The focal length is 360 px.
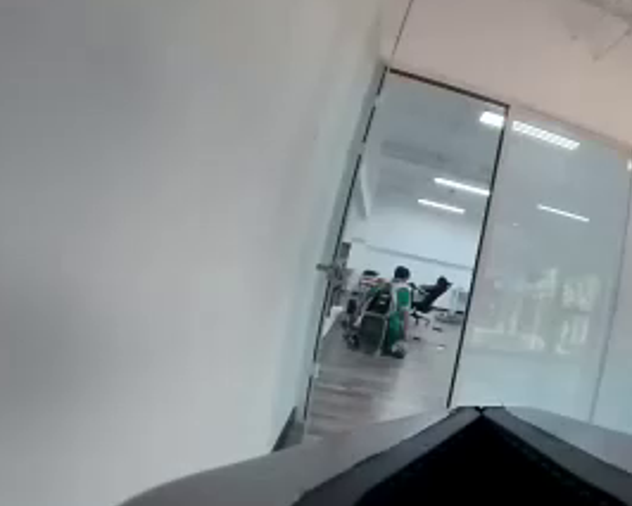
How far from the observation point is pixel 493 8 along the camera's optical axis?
1987 mm

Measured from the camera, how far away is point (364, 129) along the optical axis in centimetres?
212.5

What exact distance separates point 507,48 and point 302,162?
5.969 ft

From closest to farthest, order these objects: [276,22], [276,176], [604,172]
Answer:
1. [276,22]
2. [276,176]
3. [604,172]

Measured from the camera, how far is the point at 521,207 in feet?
6.578

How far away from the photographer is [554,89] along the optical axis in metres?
1.920

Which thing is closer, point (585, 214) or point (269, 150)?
point (269, 150)

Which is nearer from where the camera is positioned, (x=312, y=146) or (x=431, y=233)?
(x=312, y=146)

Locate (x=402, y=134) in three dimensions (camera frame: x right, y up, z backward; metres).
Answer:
(0.502, 0.743, -2.137)

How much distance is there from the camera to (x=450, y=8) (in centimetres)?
204.2

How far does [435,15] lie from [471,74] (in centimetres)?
50.4

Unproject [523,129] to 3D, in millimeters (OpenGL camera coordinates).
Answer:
(1306, 834, -1991)

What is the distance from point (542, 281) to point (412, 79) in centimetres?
159.8

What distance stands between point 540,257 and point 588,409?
3.981ft

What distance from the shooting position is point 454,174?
208.6 centimetres

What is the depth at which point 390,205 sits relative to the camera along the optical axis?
215.8 centimetres

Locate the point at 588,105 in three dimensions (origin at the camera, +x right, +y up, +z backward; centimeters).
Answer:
(180.9, 106.8, -187.6)

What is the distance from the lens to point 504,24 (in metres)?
1.974

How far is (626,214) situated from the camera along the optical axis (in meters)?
1.852

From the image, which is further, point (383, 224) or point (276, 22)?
point (383, 224)

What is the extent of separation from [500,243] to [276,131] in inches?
66.12

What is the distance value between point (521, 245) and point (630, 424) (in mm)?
1716

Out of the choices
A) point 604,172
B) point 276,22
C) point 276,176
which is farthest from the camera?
point 604,172
